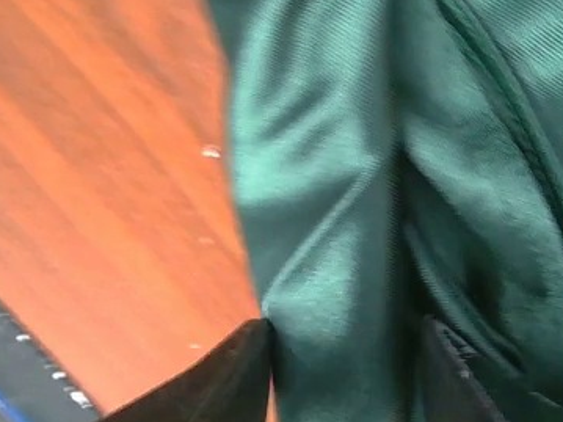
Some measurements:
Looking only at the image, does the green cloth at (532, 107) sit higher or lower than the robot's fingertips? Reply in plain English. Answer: In the image, the green cloth at (532, 107) appears higher than the robot's fingertips.
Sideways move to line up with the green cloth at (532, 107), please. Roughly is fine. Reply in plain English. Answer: Roughly 38 millimeters to the right for the green cloth.
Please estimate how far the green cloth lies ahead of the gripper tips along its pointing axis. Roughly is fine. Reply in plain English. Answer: About 20 millimeters, forward only.
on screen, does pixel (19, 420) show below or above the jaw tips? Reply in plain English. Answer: Pixel (19, 420) appears below the jaw tips in the 2D image.
